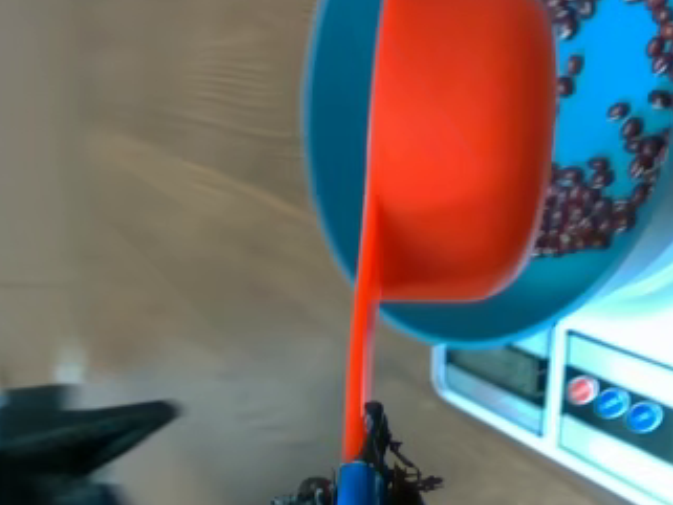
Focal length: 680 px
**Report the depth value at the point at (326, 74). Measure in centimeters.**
Approximately 28.2 cm.

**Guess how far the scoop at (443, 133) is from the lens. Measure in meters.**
That's 0.100 m.

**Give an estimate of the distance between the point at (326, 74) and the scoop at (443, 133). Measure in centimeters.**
Around 19.1 cm.

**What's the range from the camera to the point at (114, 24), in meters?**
Close to 0.811 m.

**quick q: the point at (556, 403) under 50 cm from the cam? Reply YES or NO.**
YES

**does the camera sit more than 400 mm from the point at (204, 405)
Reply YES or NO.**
YES

